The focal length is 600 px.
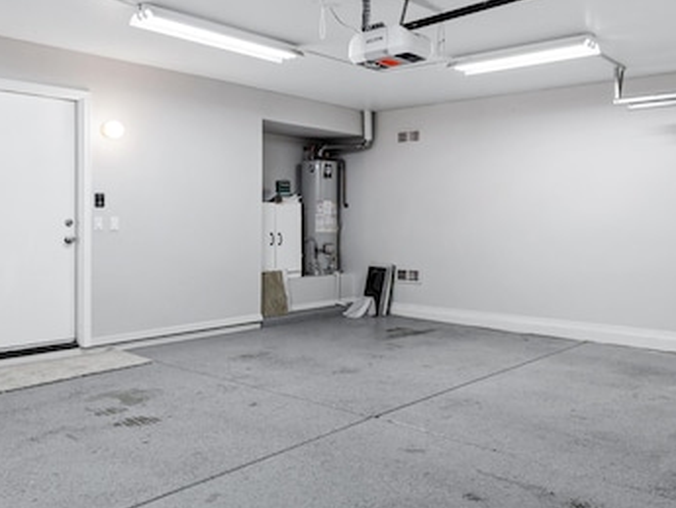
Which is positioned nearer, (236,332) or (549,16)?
(549,16)

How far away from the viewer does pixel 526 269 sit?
6399mm

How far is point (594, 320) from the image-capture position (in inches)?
230

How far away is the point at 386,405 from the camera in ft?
13.3

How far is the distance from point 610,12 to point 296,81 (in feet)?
11.3

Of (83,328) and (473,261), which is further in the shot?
(473,261)

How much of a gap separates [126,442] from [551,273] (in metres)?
4.36

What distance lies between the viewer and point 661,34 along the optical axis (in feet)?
13.6

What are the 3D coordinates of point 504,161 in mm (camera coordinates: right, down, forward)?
(1904, -1049, 6552)

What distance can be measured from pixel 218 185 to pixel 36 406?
295 cm

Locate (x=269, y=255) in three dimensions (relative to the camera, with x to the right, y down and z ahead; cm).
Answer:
(-78, 1, 757)

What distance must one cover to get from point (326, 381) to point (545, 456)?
79.5 inches

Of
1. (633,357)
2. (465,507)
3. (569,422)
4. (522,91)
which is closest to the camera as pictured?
(465,507)

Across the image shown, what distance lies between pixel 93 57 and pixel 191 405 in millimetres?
3391

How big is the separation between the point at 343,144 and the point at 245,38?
12.2 ft

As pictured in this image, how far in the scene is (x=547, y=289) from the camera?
6214 millimetres

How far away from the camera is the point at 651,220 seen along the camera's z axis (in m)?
5.38

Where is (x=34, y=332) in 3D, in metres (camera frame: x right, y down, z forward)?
(-2.53, 0.65, 5.72)

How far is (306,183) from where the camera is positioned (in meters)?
8.20

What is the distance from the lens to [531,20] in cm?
400

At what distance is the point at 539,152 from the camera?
6218mm

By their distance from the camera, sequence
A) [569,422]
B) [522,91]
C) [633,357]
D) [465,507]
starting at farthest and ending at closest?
[522,91] > [633,357] > [569,422] > [465,507]

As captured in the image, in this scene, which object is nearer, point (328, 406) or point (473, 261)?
point (328, 406)
